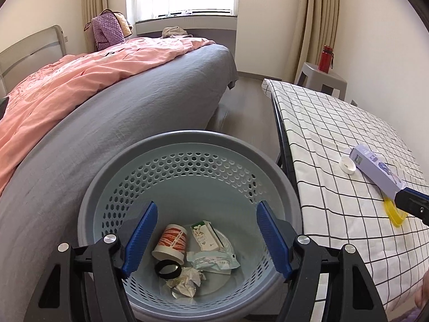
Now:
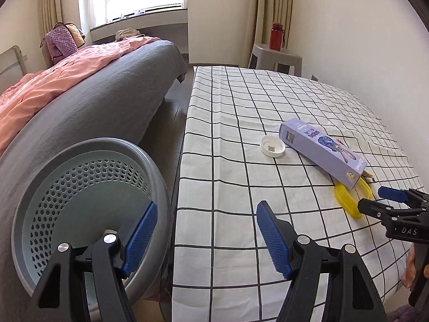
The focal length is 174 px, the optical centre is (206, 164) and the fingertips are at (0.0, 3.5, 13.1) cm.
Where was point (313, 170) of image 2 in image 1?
[371, 187]
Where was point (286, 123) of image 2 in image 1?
[356, 148]
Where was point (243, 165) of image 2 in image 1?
[332, 177]
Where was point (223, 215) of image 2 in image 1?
[330, 213]
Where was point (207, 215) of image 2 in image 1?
[322, 212]
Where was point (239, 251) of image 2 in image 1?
[340, 240]
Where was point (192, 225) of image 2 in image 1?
[316, 219]
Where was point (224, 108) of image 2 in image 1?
[308, 126]
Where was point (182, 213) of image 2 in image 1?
[308, 209]
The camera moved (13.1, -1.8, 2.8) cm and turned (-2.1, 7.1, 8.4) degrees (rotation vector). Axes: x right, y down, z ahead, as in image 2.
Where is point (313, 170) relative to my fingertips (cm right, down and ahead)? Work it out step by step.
Match in image 1: (371, 187)
Lens distortion: too large to triangulate
Depth by eye ≈ 22.7 cm
Right of the camera ≈ 16.1 cm
Down from the camera ≈ 0.9 cm
Offset = (right, down, depth) − fingertips = (16.1, 0.9, 22.7) − (0.0, 3.5, 13.1) = (16.1, -2.6, 9.6) cm
Between the fingers? no
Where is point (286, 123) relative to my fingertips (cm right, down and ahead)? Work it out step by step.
Match in image 1: (356, 148)
Lens distortion: too large to triangulate
Depth by eye ≈ 25.2 cm
Right of the camera ≈ 12.7 cm
Down from the camera ≈ -6.5 cm
Offset = (right, down, depth) − fingertips = (12.7, -6.5, 25.2) − (0.0, 3.5, 13.1) = (12.7, -10.0, 12.1) cm
Between the fingers? no
